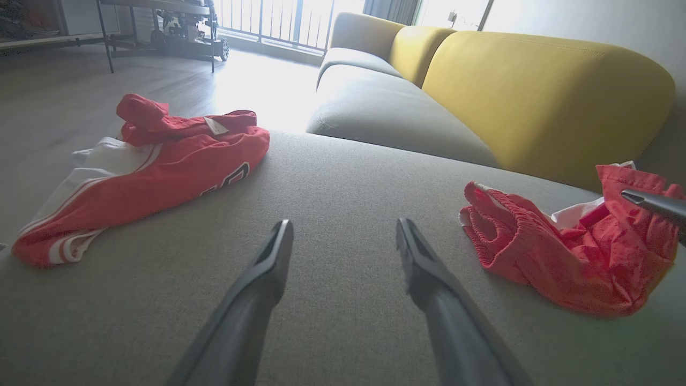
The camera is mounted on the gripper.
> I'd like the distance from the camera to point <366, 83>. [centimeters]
107.1 cm
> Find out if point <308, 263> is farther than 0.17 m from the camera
yes
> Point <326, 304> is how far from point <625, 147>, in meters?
0.869 m
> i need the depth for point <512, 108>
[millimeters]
760 mm
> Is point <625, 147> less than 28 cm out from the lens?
no
